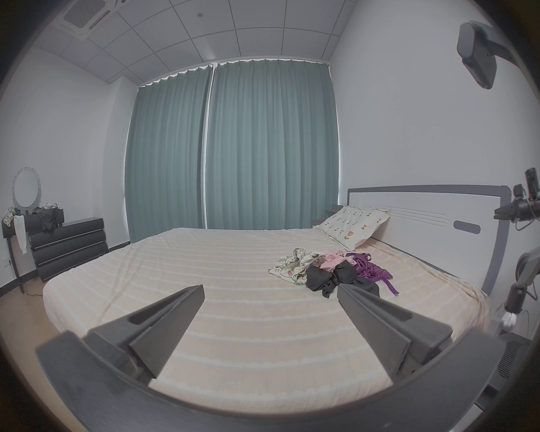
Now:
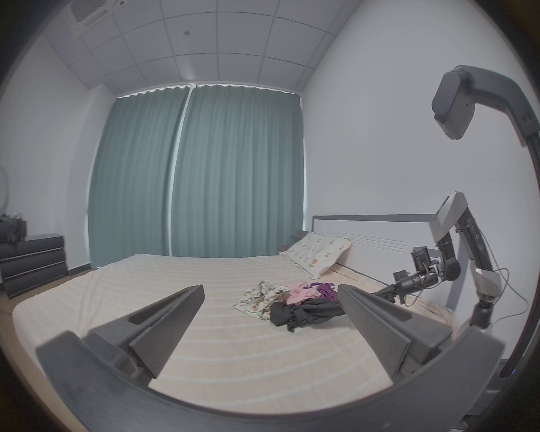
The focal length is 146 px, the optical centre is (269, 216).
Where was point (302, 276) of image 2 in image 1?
[337, 248]
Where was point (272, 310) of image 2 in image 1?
[308, 274]
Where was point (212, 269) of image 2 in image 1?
[247, 239]
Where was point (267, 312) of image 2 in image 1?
[303, 277]
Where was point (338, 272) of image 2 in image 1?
[374, 247]
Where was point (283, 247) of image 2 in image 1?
[317, 221]
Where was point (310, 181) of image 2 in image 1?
[345, 153]
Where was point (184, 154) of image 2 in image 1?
[215, 132]
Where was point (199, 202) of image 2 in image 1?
[233, 177]
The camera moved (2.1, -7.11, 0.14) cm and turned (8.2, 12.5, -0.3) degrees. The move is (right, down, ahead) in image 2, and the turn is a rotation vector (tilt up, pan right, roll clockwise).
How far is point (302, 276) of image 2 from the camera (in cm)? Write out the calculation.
In image 1: (337, 248)
Lens distortion: small
Without the rotation = (337, 248) rotated by (-8.2, -12.5, 0.3) degrees = (303, 268)
Shift in y = 268 - 276 = -8 px, too small to triangulate
Depth by eye: about 100.7 cm
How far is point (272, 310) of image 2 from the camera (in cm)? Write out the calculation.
In image 1: (308, 274)
Lens distortion: too large to triangulate
Depth by eye: about 52.1 cm
